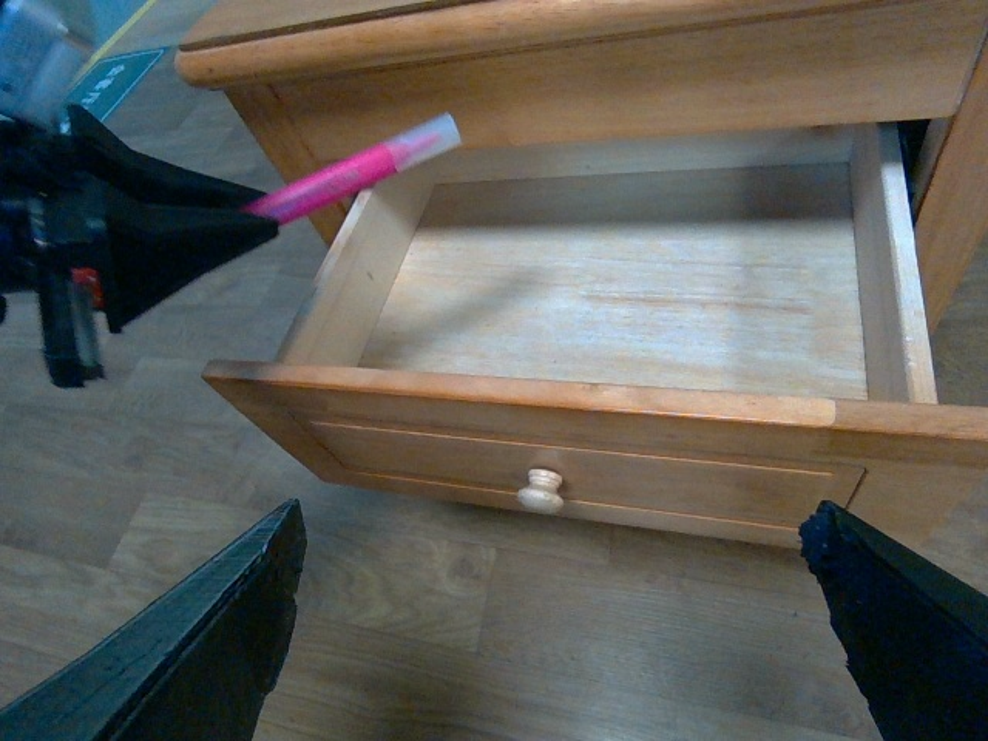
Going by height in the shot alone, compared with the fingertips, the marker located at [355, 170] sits higher.
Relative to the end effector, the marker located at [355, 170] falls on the left.
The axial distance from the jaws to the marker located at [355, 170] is 0.227 meters.
